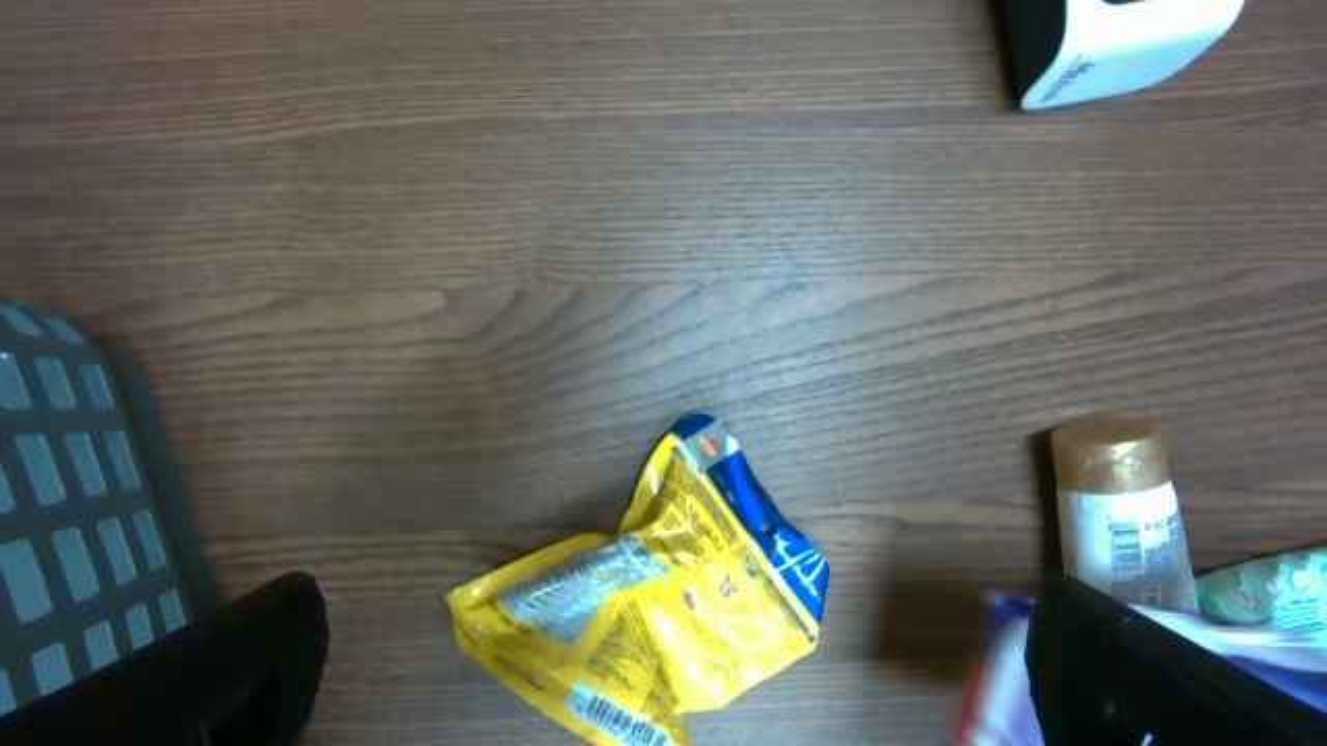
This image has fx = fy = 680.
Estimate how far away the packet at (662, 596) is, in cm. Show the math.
Actual size ≈ 14.5 cm
Endpoints: (528, 699), (776, 511)
Size in pixels = sqrt((776 - 528)^2 + (699 - 511)^2) = 311 px
Distance from the camera = focal length * actual size / size in pixels = 680 * 14.5 / 311 = 31.7 cm
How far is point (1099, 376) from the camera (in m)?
0.365
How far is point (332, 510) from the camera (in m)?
0.340
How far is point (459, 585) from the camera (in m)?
0.342
